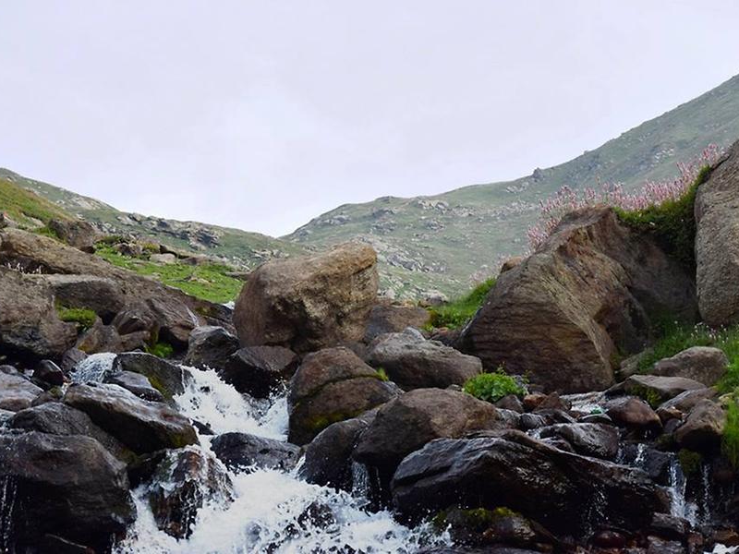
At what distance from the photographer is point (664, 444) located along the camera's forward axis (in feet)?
47.8

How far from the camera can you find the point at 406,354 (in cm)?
2120

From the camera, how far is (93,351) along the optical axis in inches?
922

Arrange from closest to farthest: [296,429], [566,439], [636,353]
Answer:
[566,439]
[296,429]
[636,353]

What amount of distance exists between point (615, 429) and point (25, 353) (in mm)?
15070

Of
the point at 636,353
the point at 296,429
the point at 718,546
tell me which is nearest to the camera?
the point at 718,546

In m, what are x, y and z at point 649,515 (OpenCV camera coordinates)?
(4.46, 3.80, 13.06)

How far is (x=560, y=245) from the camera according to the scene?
24.7 metres

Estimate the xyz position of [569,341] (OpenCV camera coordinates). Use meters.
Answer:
(5.43, 1.74, 22.23)

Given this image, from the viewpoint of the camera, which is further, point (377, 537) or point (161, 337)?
point (161, 337)

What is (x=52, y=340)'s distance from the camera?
863 inches

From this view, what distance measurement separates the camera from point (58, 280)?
1055 inches

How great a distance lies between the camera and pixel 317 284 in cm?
2439

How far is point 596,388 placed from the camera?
21.7 meters

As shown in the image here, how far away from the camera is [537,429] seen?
51.2ft

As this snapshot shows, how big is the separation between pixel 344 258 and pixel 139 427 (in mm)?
11554

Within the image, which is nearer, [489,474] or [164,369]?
[489,474]

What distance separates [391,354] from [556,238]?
7314mm

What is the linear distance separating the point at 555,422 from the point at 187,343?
1446 cm

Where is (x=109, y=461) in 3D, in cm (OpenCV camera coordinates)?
(-416, 295, 1301)

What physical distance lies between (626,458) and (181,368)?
11737 millimetres

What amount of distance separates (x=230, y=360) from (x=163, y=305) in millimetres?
6640

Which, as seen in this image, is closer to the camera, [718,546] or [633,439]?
[718,546]
